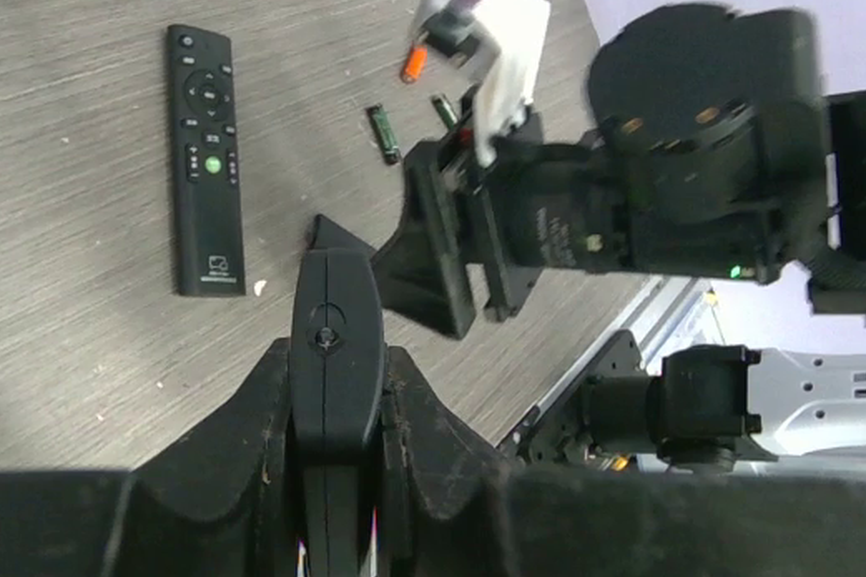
[request] What does the slim black remote control at 198,49 measure across?
[reply] 36 millimetres.
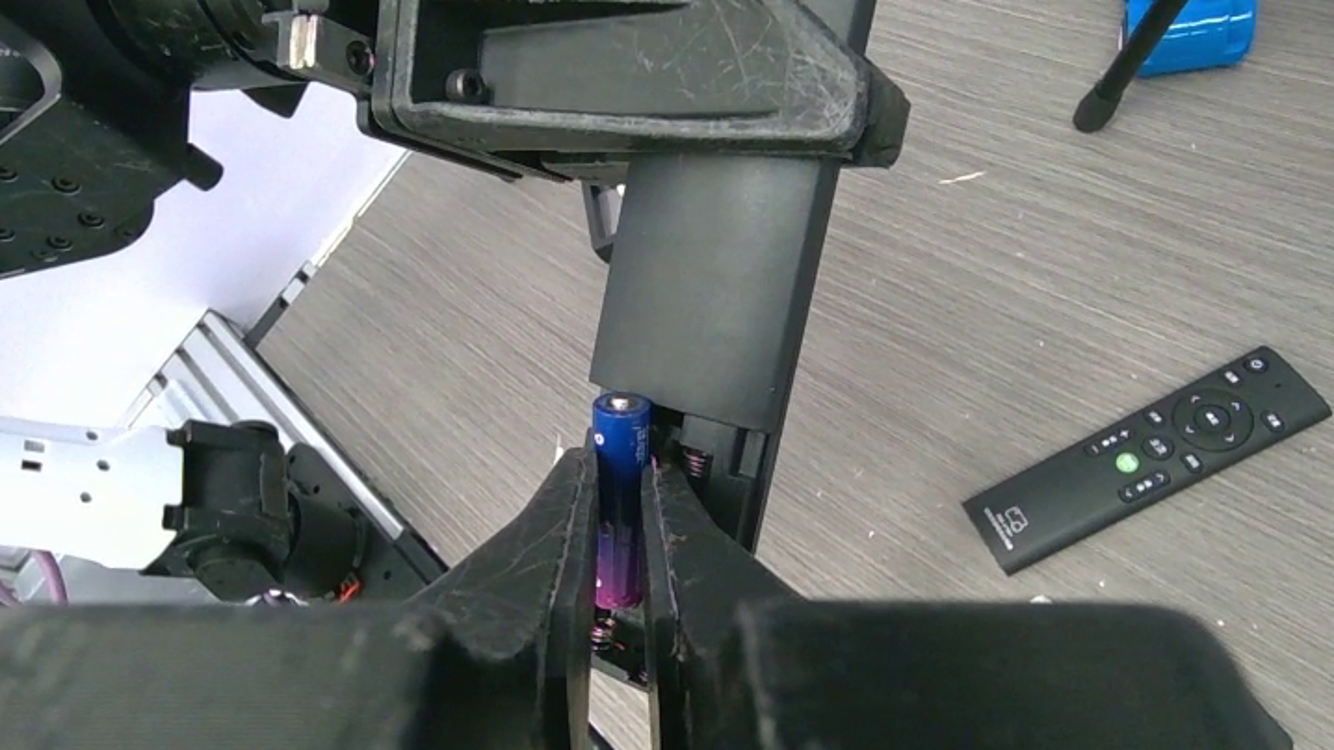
[request] What does the remote control at 1253,403 measure across?
[reply] 38 millimetres.
